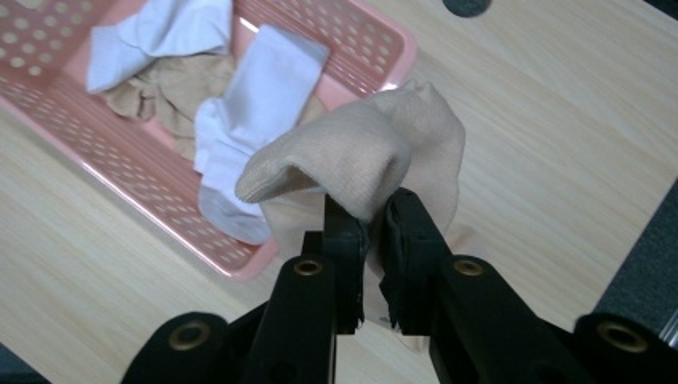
the spot at (227, 282) distance to camera = 31.7cm
distant one of the spot at (67, 228), the beige sock near (376, 160) = the spot at (67, 228)
depth to the spot at (581, 197) = 31.6cm
the spot at (413, 325)–the beige sock near (376, 160) distance = 3.8cm
farther from camera (the spot at (413, 325) vs the spot at (221, 205)) = the spot at (221, 205)
distance camera to the spot at (144, 132) = 32.6cm
distance the spot at (221, 205) to the spot at (581, 197) = 32.7cm
